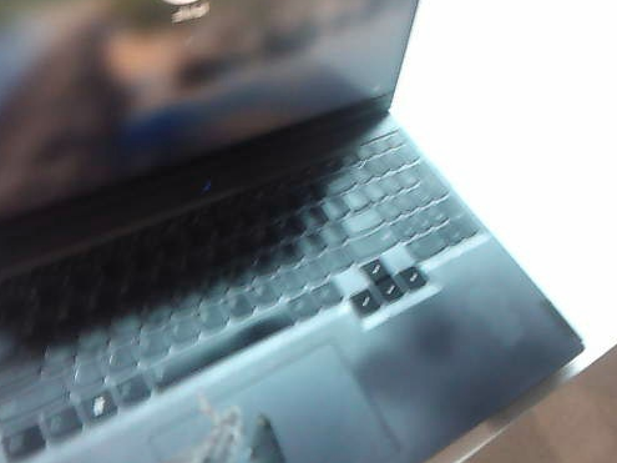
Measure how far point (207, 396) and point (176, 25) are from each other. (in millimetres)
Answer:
207 millimetres
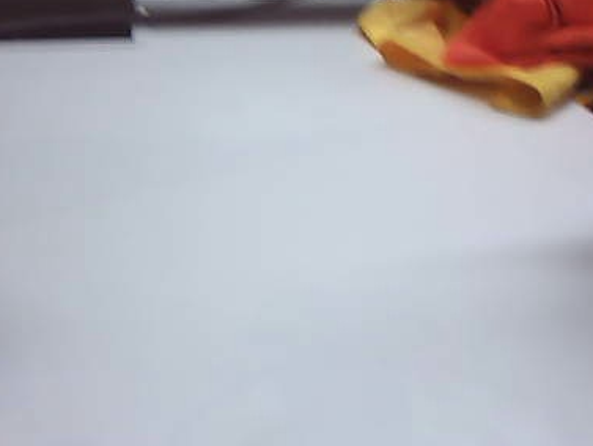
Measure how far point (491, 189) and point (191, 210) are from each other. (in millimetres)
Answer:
183 millimetres
